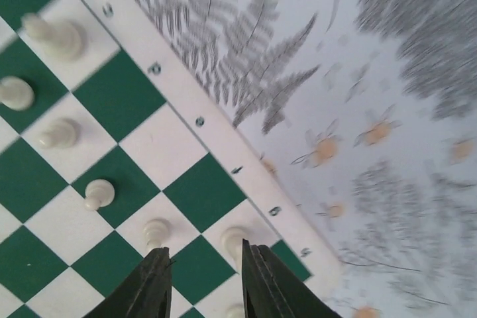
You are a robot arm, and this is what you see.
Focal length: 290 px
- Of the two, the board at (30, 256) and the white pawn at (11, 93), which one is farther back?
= board
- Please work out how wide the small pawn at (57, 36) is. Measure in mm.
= 17
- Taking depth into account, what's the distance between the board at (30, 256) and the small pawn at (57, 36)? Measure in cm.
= 12.7
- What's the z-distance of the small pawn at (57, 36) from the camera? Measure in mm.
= 145
